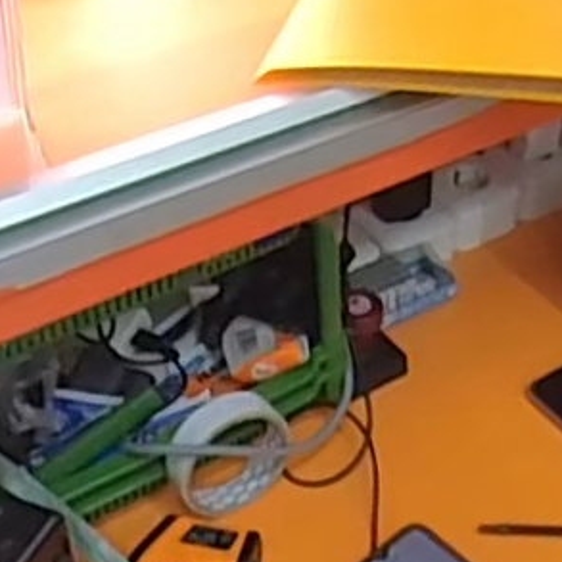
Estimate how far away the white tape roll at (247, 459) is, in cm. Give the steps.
Endpoints: (228, 392), (228, 514)
True size ~ 8.6 cm
Apparent size = 514 - 392 = 122 px
Focal length ~ 1120 px
Depth = focal length * true size / apparent size = 1120 * 8.6 / 122 = 79.0 cm
